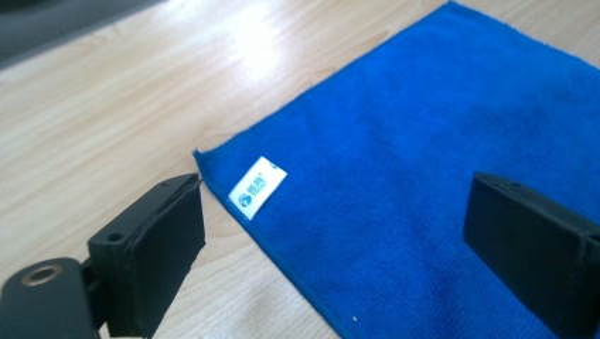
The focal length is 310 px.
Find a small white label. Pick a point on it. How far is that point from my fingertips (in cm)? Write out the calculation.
Where the fingertips would meet: pixel (326, 189), depth ≈ 11.4 cm
Small white label: pixel (263, 178), depth ≈ 19.4 cm
Forward = object depth - fingertip depth = 19.4 - 11.4 = 8.0 cm
Right of the fingertips ≈ -3.3 cm
Down from the fingertips ≈ -0.2 cm
Distance = √(forward² + right² + down²) = √(8.0² + (-3.3)² + (-0.2)²) = 8.7 cm
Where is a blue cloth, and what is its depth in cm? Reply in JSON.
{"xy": [463, 100], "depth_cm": 23.0}
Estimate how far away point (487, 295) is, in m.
0.15
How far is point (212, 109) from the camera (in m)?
0.23
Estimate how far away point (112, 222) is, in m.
0.07
